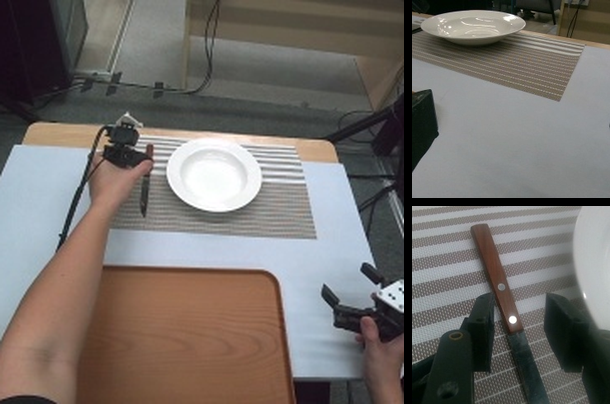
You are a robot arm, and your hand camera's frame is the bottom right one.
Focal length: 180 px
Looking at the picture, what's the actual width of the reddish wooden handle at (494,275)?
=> 14 mm
